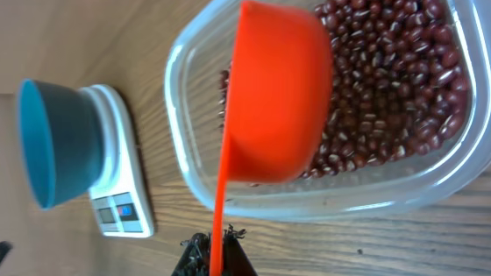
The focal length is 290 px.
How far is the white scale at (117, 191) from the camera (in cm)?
39.5
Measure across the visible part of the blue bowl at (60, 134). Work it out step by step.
True size ~ 13.8 cm
Opposite edges: (52, 84), (71, 198)
Apparent size = sqrt((71 - 52)**2 + (198 - 84)**2) = 116 px
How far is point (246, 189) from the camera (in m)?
0.18
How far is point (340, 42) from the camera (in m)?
0.15
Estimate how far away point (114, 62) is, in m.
0.40
